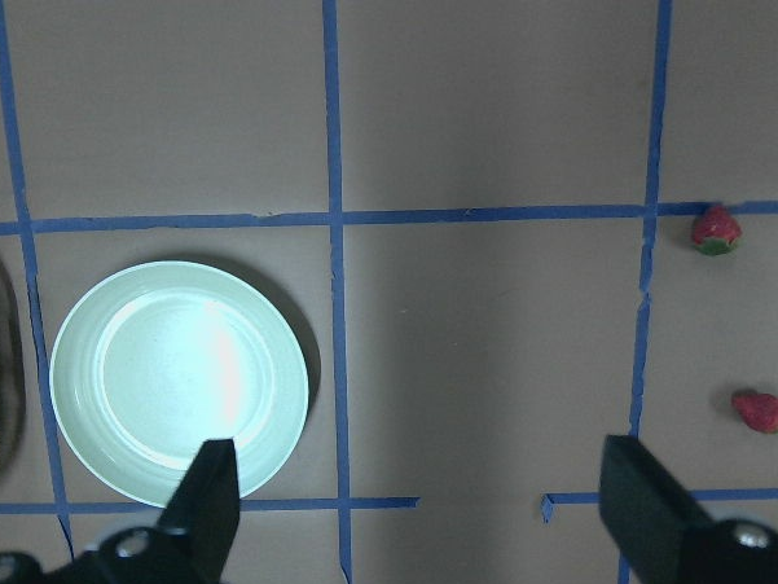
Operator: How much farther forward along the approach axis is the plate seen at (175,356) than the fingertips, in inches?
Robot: 12.0 inches in the pointing direction.
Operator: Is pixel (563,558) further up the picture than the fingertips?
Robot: No.
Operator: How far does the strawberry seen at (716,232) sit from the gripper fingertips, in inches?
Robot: 14.6 inches in a straight line.
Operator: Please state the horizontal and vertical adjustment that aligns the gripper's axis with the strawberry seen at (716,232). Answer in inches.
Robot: It's 8.9 inches to the right and 1.4 inches up.
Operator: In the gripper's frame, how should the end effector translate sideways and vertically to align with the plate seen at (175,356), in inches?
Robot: To center the plate seen at (175,356) on the tool axis, the gripper moves 6.9 inches to the left and 2.5 inches down.
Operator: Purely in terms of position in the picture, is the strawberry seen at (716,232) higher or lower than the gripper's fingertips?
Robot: The strawberry seen at (716,232) is higher in the picture.
